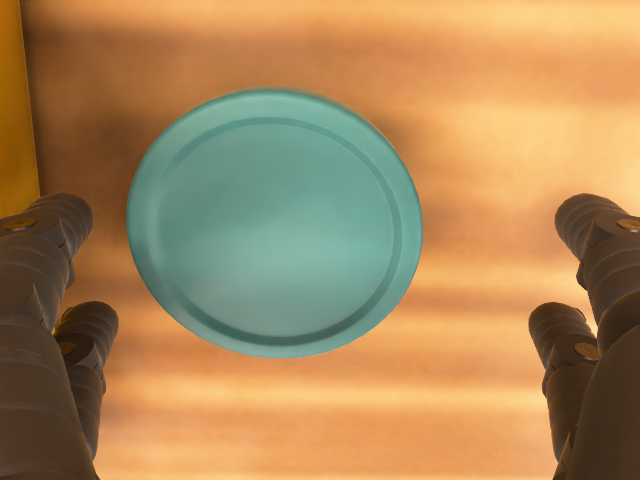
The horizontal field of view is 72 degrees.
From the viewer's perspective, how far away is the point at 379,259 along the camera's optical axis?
4.27 inches

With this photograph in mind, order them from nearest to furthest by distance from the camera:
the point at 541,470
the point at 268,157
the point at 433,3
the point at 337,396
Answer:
the point at 268,157
the point at 433,3
the point at 337,396
the point at 541,470

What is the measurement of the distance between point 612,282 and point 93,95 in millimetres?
147

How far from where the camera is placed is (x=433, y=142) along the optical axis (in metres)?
0.144

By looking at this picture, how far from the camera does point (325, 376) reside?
0.619 ft

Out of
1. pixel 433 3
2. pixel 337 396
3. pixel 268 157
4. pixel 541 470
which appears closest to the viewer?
pixel 268 157

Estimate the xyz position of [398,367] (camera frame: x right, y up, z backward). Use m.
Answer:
(0.033, -0.054, -0.187)

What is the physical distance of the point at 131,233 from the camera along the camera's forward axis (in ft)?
0.339

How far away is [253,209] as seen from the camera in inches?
4.04

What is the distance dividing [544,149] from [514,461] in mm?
154

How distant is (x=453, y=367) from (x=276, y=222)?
12.1 centimetres

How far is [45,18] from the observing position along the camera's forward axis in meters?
0.128

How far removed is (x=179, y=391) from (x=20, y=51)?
13.9 cm

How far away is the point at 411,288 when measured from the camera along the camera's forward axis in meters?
0.169

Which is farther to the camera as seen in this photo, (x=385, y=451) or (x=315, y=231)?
(x=385, y=451)

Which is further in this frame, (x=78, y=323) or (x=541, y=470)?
(x=541, y=470)

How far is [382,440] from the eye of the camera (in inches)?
8.12

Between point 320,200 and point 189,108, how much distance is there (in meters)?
0.065

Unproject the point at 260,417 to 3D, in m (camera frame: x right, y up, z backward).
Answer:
(-0.027, -0.080, -0.200)

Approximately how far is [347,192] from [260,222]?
0.022 meters

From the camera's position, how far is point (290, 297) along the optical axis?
0.113 meters

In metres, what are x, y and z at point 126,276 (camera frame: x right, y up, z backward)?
(-0.073, -0.014, -0.167)

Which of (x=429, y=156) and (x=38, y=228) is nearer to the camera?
(x=38, y=228)
